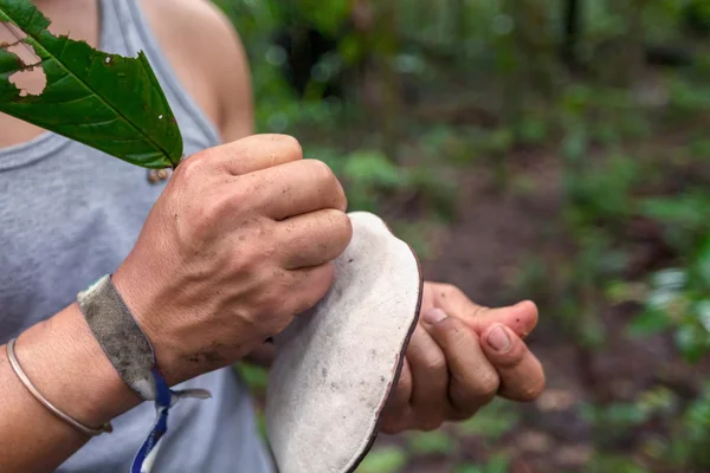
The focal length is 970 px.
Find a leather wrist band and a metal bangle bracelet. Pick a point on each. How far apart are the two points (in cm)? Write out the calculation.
Leather wrist band: pixel (120, 336), depth ~ 43.9 cm
Metal bangle bracelet: pixel (45, 401), depth ~ 43.7 cm
Gap in the image plane ~ 4.4 cm
Depth gap = 43.9 - 43.7 = 0.2 cm
Distance = sqrt(gap in the image plane**2 + depth gap**2) = sqrt(4.4**2 + 0.2**2) = 4.4 cm
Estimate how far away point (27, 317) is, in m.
0.508
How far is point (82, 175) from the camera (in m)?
0.522
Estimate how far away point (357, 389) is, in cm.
45.4
